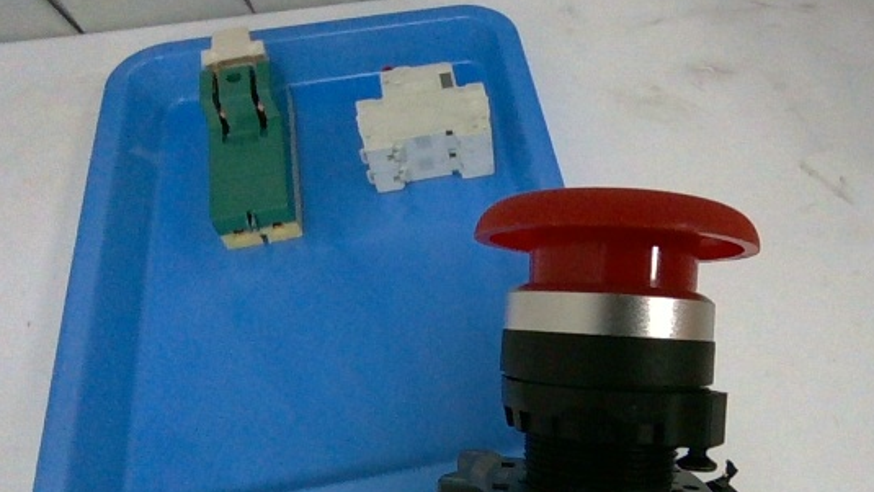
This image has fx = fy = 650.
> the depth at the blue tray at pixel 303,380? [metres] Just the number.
0.332
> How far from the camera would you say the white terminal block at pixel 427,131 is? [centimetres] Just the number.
36.4
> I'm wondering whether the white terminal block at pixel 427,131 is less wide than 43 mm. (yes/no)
no
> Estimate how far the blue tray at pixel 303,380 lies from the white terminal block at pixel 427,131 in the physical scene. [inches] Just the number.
6.0
